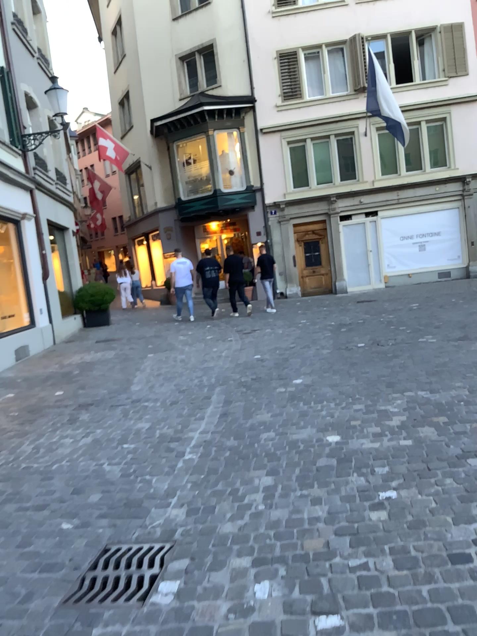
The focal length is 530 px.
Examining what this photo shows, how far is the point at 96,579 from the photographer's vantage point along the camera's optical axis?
2346 millimetres

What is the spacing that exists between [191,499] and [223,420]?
4.72 ft

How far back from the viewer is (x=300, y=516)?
8.46 ft

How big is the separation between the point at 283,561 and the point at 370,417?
185 cm

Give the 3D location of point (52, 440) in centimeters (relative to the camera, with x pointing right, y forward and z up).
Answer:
(-150, 429, -104)

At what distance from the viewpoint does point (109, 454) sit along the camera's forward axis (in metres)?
3.82

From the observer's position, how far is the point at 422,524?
7.70 ft

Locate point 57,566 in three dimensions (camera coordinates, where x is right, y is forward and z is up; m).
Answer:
(-0.83, 2.45, -1.18)

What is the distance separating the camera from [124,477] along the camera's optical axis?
340cm

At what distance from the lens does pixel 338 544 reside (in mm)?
2297

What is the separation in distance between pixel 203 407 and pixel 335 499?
2295 millimetres

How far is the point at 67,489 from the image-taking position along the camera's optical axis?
130 inches

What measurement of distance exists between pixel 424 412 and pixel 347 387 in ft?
3.42

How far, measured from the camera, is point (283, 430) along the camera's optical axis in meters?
3.91

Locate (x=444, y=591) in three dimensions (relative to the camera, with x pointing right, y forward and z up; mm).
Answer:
(739, 1890, -999)

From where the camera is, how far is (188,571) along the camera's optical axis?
89.7 inches
